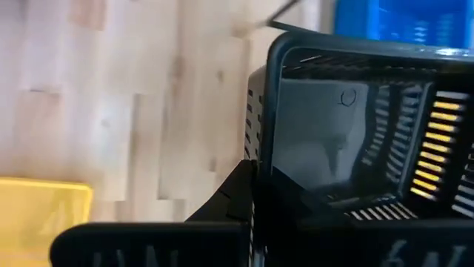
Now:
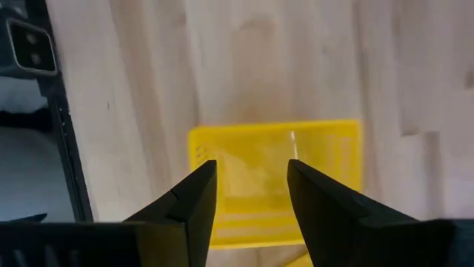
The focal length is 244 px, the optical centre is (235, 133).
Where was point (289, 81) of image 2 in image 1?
[63, 142]
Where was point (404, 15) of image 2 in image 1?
[169, 112]
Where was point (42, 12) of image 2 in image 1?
out of view
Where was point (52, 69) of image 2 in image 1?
out of view
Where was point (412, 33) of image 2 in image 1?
[172, 126]
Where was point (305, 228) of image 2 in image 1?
on the gripper
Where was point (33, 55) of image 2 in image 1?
out of view
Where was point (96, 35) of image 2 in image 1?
out of view
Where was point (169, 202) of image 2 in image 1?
on the gripper
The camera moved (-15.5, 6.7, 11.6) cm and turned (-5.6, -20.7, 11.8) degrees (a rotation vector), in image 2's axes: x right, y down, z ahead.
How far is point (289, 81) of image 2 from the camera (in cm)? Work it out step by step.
Same point in image 1: (63, 142)
Lens distortion: small
Without the rotation = (63, 142) rotated by (5.6, 20.7, -11.8) degrees = (174, 140)
Parallax in x = 174 - 289 = -115 px
Pixels from centre = 174 - 235 = -61 px
Depth = (focal length * move right - pixels from centre * move ahead) / parallax = (244 * (-15.5) - (-61) * 11.6) / (-115) = (-3782 - (-707.6)) / (-115) = -3074.4 / (-115) = 26.7 cm
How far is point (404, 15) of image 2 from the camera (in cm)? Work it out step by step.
Same point in image 1: (169, 112)
Lens distortion: small
Without the rotation = (169, 112) rotated by (5.6, 20.7, -11.8) degrees = (253, 93)
Parallax in x = 253 - 404 = -151 px
Pixels from centre = 253 - 235 = 18 px
Depth = (focal length * move right - pixels from centre * move ahead) / parallax = (244 * (-15.5) - 18 * 11.6) / (-151) = (-3782 - 208.8) / (-151) = -3990.8 / (-151) = 26.4 cm
